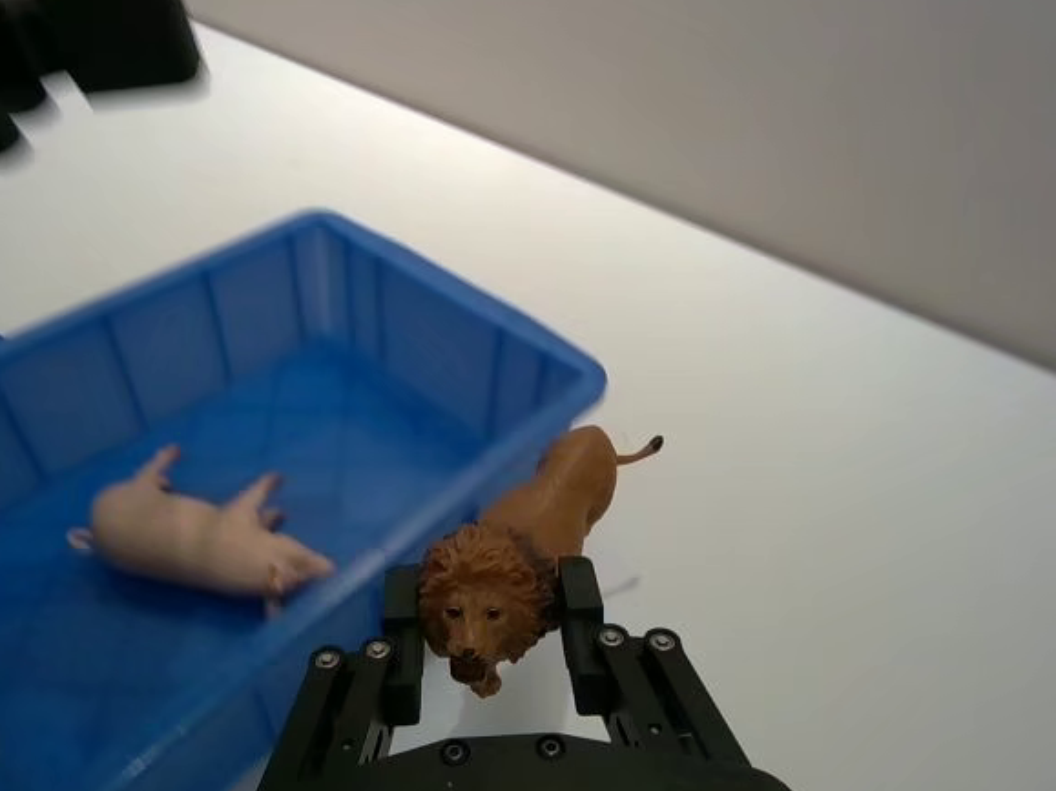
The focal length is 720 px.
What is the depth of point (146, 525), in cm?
26.4
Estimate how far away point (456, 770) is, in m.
0.114
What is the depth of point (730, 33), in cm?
43.7
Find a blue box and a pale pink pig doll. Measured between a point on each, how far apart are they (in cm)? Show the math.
Blue box: at (73, 698), depth ≈ 24.6 cm
Pale pink pig doll: at (150, 531), depth ≈ 26.2 cm
Difference across the image ≈ 5.9 cm
Depth difference = 26.2 - 24.6 = 1.6 cm
Straight-line distance = sqrt(difference across the image^2 + depth difference^2) = sqrt(5.9^2 + 1.6^2) = 6.1 cm
